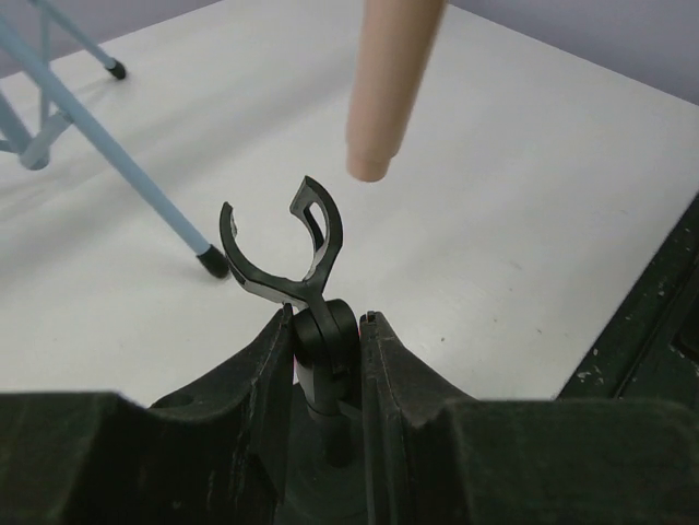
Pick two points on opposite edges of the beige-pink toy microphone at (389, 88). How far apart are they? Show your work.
Real size ≈ 2.9 cm
Opposite edges: (354, 83), (416, 92)
Apparent size = √((416 − 354)² + (92 − 83)²) = 63 px
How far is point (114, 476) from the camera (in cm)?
3.9
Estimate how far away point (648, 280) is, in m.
0.371
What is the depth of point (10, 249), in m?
0.374
